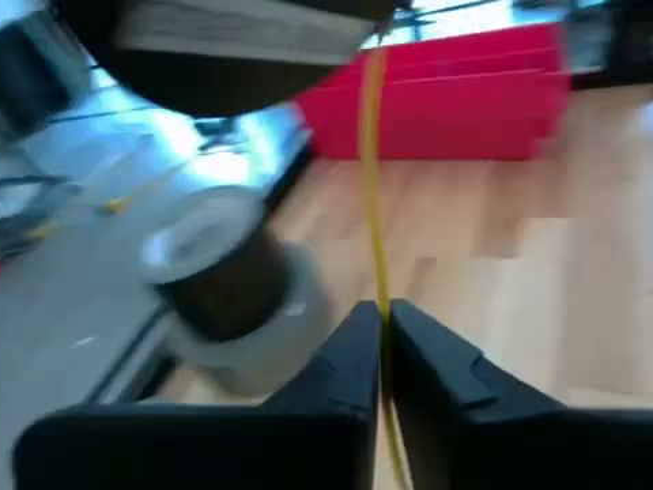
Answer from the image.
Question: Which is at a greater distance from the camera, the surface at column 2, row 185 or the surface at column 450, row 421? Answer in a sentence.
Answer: That would be the surface at column 2, row 185.

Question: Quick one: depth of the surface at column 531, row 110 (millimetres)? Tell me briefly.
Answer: About 418 mm.

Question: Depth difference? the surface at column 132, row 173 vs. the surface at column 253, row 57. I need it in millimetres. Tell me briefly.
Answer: About 2937 mm further away.

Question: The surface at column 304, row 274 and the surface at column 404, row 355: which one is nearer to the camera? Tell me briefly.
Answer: The surface at column 404, row 355, it seems.

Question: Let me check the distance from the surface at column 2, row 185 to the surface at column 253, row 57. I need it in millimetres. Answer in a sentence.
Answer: I'd say 3772 mm.

